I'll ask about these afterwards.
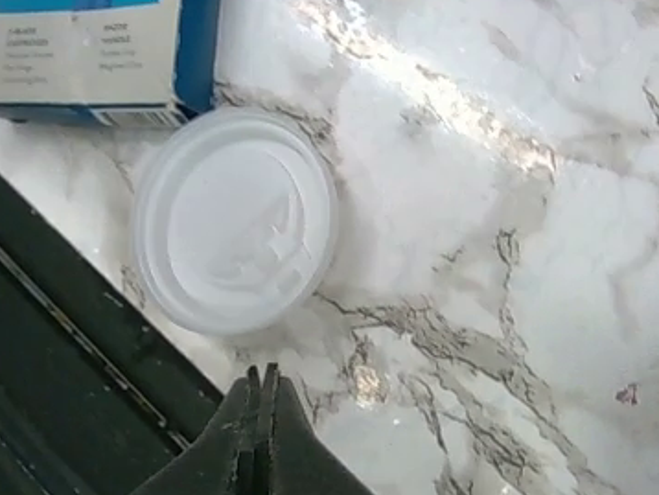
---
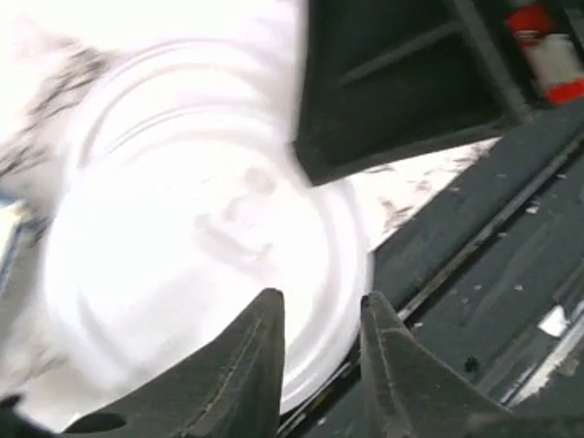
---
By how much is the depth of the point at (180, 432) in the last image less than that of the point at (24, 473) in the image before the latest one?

0.26 m.

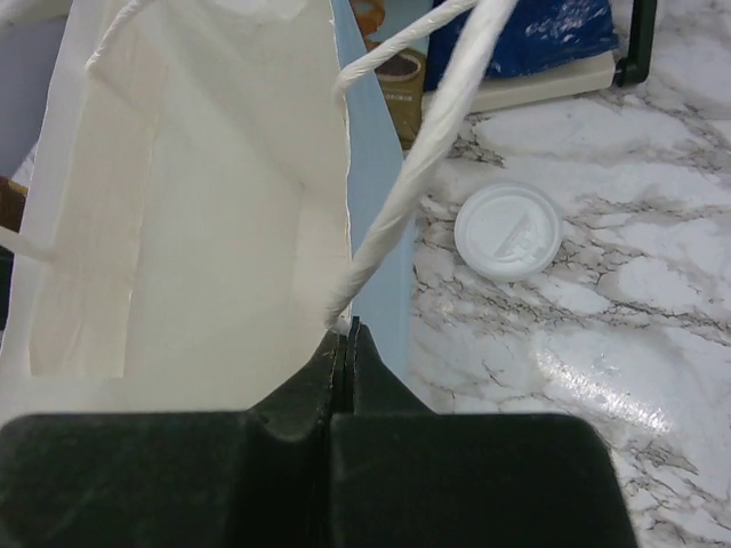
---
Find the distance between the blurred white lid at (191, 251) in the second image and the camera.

0.22 m.

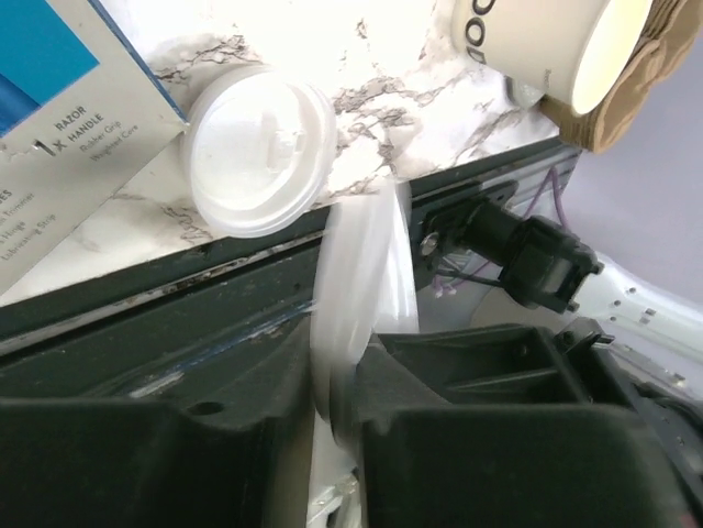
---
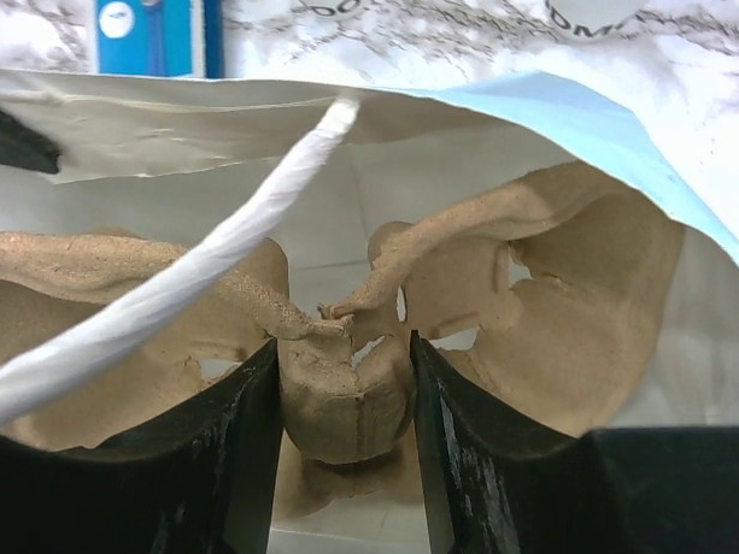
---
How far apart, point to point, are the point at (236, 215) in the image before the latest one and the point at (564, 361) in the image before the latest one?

0.18 m.

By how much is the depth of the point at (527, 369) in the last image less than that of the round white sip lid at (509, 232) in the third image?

0.24 m.

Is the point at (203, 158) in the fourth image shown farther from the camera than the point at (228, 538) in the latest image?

Yep.

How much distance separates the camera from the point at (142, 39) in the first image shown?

0.30 m.

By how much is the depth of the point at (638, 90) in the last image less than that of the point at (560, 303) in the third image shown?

0.07 m.

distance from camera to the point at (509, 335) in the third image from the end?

0.41 m.

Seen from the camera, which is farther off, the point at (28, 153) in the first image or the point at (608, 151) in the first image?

The point at (28, 153) in the first image.

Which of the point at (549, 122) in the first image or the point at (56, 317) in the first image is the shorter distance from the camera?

The point at (549, 122) in the first image.

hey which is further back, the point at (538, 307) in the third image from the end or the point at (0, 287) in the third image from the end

The point at (538, 307) in the third image from the end.

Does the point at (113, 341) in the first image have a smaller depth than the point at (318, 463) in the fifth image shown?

Nope.

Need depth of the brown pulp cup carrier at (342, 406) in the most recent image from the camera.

0.12 m.

